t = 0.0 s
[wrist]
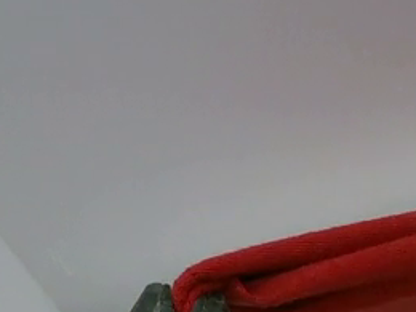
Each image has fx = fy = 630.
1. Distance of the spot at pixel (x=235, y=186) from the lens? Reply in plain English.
From the lens, the spot at pixel (x=235, y=186) is about 0.686 meters away.
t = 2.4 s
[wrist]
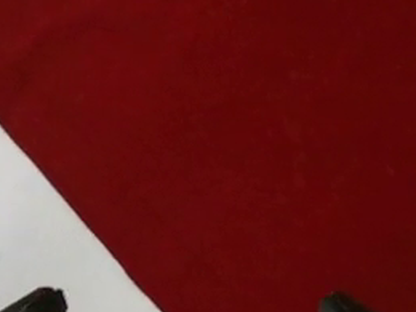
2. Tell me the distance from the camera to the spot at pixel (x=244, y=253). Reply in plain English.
The estimated depth of the spot at pixel (x=244, y=253) from the camera is 0.290 meters.
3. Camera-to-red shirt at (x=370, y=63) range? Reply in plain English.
The red shirt at (x=370, y=63) has a depth from the camera of 0.277 meters.
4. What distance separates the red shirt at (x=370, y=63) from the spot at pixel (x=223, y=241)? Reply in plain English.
The straight-line distance between the red shirt at (x=370, y=63) and the spot at pixel (x=223, y=241) is 0.104 meters.
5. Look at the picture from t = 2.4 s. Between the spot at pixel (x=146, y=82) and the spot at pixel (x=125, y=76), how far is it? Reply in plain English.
A string stretched from the spot at pixel (x=125, y=76) to the spot at pixel (x=146, y=82) would measure 0.012 meters.
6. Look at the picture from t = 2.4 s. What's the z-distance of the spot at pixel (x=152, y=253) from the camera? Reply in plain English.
The z-distance from the camera to the spot at pixel (x=152, y=253) is 0.308 meters.
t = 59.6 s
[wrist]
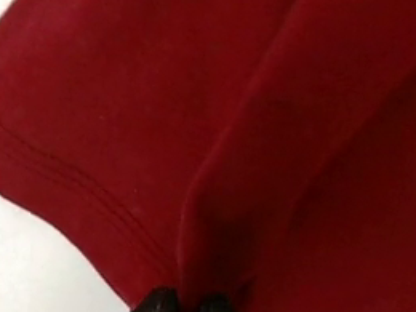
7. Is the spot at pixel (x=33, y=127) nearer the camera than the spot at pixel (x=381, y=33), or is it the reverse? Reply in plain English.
Comparing the spot at pixel (x=33, y=127) with the spot at pixel (x=381, y=33), the nearer to the camera is the spot at pixel (x=381, y=33).
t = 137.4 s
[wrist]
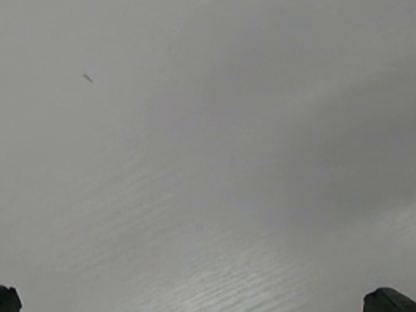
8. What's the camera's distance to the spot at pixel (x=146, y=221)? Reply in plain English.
The spot at pixel (x=146, y=221) has a depth from the camera of 0.320 meters.
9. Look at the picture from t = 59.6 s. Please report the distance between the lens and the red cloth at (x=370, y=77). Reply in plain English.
The red cloth at (x=370, y=77) is at a depth of 0.134 meters.
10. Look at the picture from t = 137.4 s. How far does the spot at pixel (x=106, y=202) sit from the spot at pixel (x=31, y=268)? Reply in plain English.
As the crow flies, the spot at pixel (x=31, y=268) to the spot at pixel (x=106, y=202) is 0.052 meters.
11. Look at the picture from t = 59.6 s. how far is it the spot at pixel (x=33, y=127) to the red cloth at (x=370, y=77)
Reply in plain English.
The actual distance between the spot at pixel (x=33, y=127) and the red cloth at (x=370, y=77) is close to 0.087 meters.
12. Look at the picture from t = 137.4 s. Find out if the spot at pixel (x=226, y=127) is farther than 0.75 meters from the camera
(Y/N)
N
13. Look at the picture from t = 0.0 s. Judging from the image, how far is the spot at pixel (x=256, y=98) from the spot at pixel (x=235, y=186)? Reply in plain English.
The Euclidean distance from the spot at pixel (x=256, y=98) to the spot at pixel (x=235, y=186) measures 0.109 meters.
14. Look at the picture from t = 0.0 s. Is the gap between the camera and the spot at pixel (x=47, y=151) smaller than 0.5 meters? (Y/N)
N
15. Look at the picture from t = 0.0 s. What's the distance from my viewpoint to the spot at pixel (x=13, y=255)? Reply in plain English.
Along the camera's viewing axis, the spot at pixel (x=13, y=255) is 0.704 meters out.
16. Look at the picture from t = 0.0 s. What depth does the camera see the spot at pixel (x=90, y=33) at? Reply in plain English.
The camera sees the spot at pixel (x=90, y=33) at a depth of 0.570 meters.
